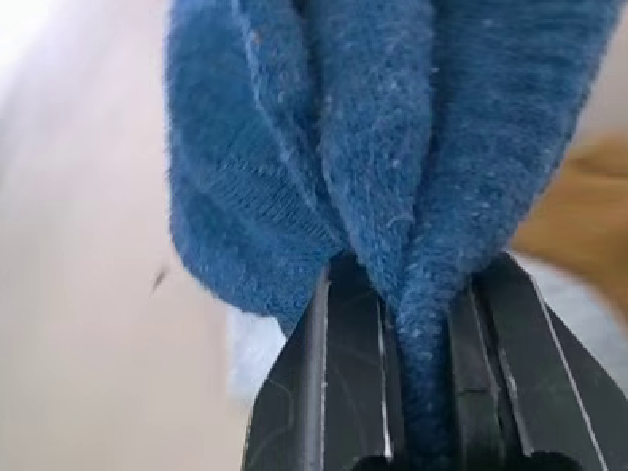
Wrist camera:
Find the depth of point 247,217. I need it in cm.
10.6 cm
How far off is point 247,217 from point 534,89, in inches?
2.0 in
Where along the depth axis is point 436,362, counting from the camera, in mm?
68 mm
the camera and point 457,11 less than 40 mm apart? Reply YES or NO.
NO
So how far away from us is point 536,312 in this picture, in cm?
6.9 cm
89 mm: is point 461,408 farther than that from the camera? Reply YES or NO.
NO
